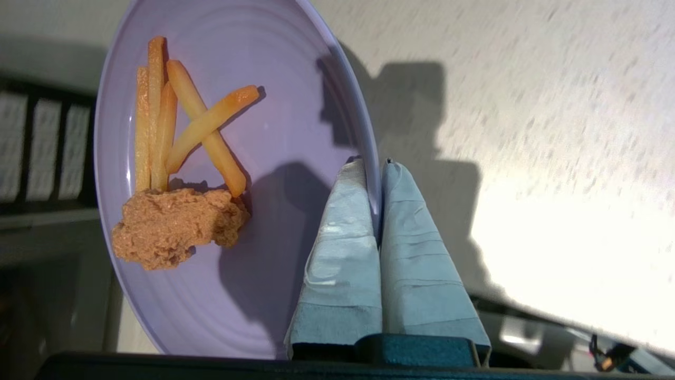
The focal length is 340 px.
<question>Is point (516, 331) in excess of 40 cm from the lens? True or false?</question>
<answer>False</answer>
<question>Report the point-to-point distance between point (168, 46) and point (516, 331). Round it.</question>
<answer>~29 cm</answer>
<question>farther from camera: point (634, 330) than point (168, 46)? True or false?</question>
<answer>True</answer>
